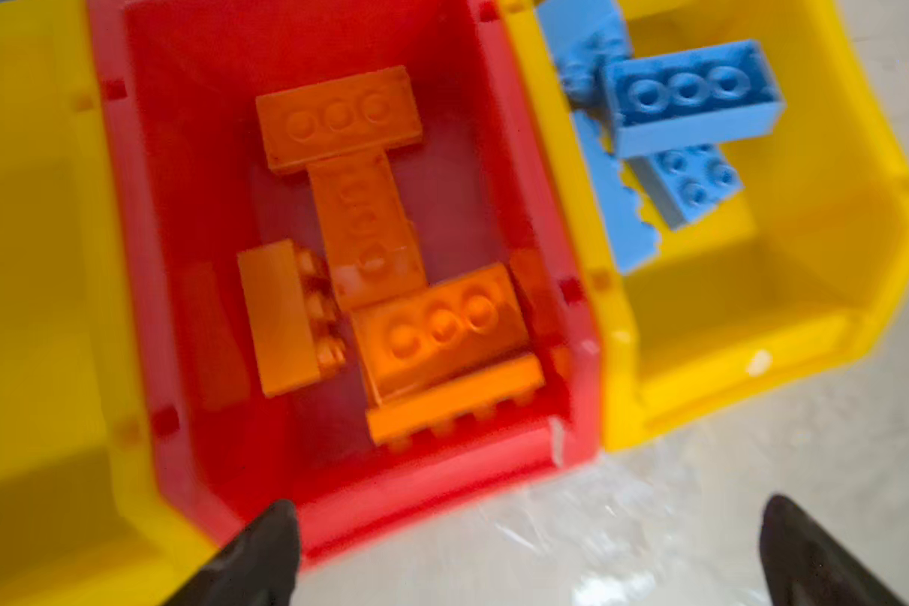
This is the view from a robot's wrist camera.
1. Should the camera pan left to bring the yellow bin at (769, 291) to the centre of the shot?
no
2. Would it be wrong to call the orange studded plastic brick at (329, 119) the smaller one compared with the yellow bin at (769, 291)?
no
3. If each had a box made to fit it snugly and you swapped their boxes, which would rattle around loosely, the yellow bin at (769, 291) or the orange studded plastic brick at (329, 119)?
the orange studded plastic brick
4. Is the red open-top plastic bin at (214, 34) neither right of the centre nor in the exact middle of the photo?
yes
